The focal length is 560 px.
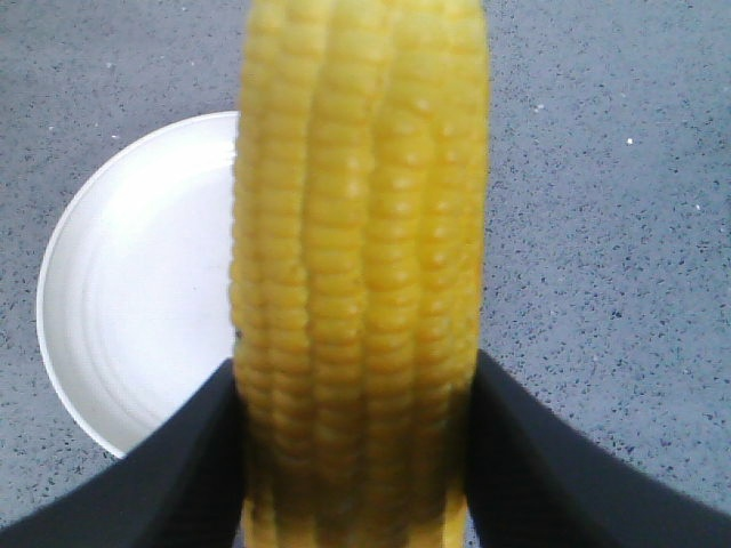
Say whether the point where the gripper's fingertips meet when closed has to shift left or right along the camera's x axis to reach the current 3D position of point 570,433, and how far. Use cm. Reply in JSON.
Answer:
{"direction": "right", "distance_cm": 3.2}

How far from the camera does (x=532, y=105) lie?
1.190 ft

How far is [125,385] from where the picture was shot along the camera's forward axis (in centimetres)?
29.1

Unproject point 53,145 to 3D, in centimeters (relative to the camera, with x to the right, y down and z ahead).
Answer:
(-18.5, -6.5, 35.1)

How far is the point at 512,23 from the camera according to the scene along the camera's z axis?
1.267 ft

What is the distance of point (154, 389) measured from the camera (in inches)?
11.46

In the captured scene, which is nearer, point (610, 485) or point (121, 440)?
point (610, 485)

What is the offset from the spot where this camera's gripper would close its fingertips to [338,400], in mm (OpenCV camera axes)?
(-3, -5, -26)

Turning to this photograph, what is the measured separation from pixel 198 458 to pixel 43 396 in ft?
0.86

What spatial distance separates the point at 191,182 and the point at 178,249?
42mm

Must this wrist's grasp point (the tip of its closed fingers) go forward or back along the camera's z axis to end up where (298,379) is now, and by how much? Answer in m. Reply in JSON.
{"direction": "back", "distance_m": 0.024}

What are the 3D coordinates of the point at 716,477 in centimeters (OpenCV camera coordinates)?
(18.3, 11.5, 28.5)

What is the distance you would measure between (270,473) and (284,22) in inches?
2.58

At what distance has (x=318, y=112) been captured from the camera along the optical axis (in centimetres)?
8.7

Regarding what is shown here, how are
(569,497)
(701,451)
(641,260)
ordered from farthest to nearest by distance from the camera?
(641,260), (701,451), (569,497)

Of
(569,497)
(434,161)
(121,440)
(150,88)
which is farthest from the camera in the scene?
(150,88)

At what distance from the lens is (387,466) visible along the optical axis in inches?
3.83

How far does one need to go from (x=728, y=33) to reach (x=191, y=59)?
0.36 m

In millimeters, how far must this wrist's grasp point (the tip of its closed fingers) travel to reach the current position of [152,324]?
213

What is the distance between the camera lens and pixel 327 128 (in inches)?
3.40

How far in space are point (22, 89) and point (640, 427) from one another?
41.6 cm

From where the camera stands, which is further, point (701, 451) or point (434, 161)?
point (701, 451)

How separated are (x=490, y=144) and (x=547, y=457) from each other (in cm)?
29.7

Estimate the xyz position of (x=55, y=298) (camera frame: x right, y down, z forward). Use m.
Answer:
(-0.153, 0.025, 0.293)

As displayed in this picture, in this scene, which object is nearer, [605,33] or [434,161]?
[434,161]

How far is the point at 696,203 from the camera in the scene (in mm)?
338

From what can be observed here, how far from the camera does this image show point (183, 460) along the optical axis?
79 mm
